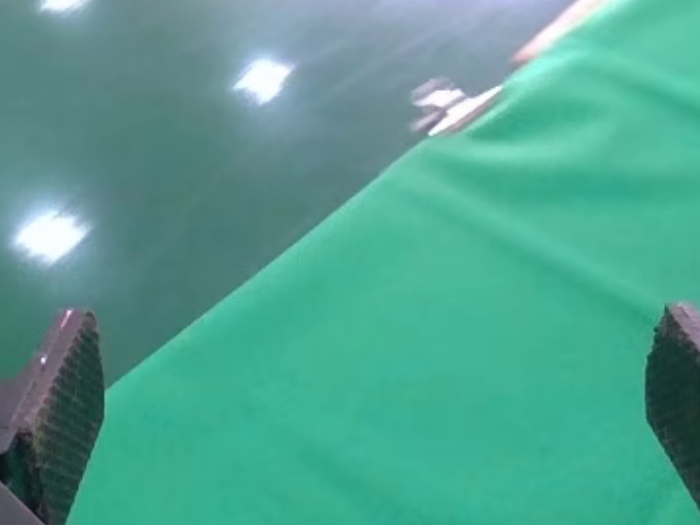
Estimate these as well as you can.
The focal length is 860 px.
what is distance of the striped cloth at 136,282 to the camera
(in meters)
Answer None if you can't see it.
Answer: None
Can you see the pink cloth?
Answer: Nope.
What distance is the spot at pixel 313,280 from the camera at in meters?
Answer: 0.627 m.
depth from camera for the green cloth at 380,396
(in meters)
Answer None if you can't see it.
Answer: 0.564 m.
Where along the depth axis is the spot at pixel 553,262, counting from the camera in meters?
Answer: 0.657 m.
